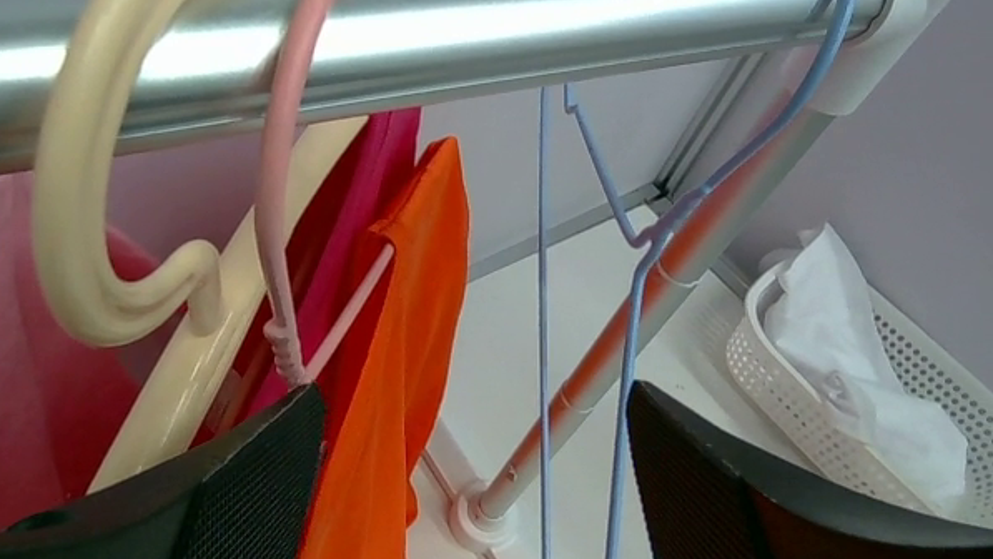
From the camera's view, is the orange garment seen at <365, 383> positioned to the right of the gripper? no
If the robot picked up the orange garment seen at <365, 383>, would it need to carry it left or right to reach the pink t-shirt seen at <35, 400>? left
